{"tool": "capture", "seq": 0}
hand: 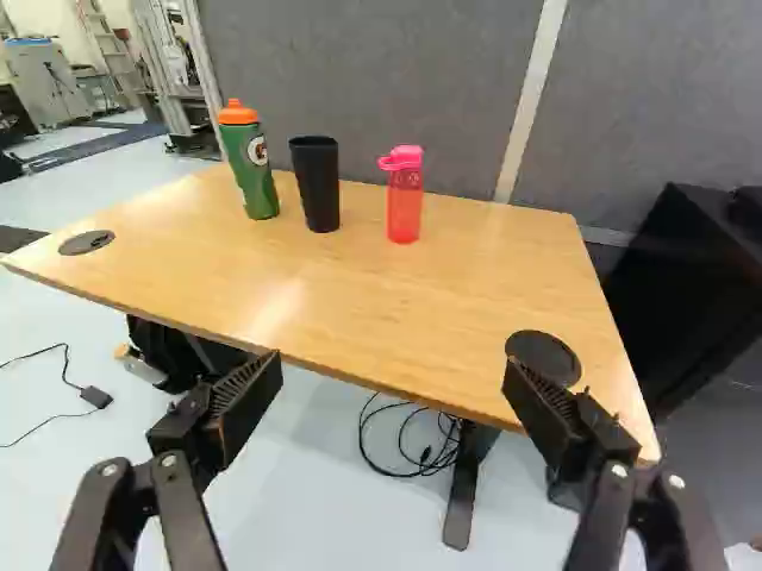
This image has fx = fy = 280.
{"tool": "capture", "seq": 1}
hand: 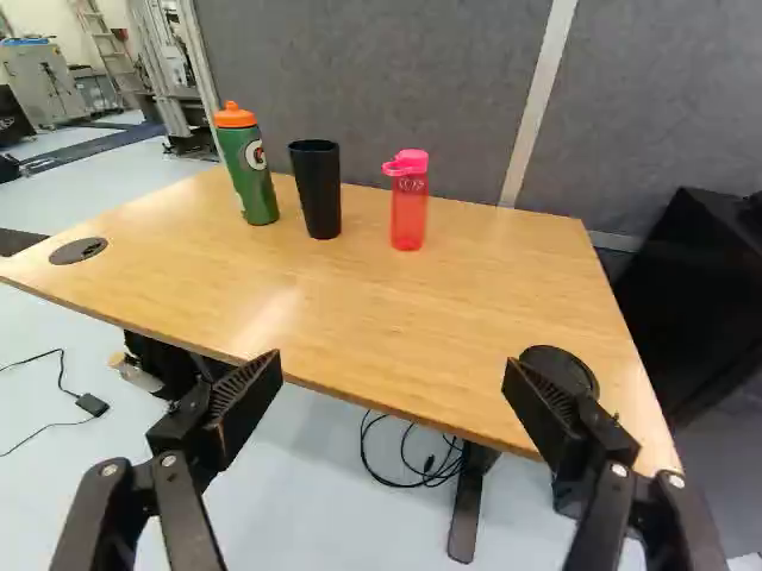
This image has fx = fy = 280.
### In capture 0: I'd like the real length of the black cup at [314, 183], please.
around 0.185 m

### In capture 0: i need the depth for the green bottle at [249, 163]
around 0.564 m

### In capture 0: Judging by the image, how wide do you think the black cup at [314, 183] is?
around 0.076 m

